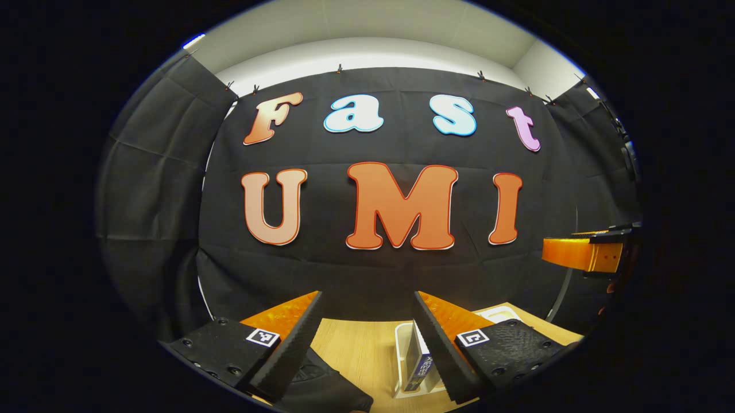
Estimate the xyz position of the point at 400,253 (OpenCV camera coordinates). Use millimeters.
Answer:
(125, 183, 643)

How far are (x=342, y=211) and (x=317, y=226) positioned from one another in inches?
4.57

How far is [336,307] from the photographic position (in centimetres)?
68.2

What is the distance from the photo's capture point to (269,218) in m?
0.68

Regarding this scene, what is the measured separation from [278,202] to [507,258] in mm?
908

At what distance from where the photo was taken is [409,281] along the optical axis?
662mm

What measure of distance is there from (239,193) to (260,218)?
0.648 feet

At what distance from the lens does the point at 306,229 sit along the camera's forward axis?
2.186ft

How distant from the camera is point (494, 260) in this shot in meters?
0.52

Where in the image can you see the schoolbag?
[327,390]

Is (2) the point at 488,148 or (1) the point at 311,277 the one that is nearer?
(2) the point at 488,148

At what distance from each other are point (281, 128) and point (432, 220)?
75.9 cm

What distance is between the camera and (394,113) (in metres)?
0.62

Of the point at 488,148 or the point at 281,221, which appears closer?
the point at 488,148

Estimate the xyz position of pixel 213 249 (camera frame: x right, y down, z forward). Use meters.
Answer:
(-0.824, 0.247, 0.718)

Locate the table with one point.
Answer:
(356,350)

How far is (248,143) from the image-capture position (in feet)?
2.32

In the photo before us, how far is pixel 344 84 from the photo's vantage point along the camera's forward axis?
657 mm

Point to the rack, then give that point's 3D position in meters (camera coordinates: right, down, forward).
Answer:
(402,344), at (0.108, 0.449, 0.391)
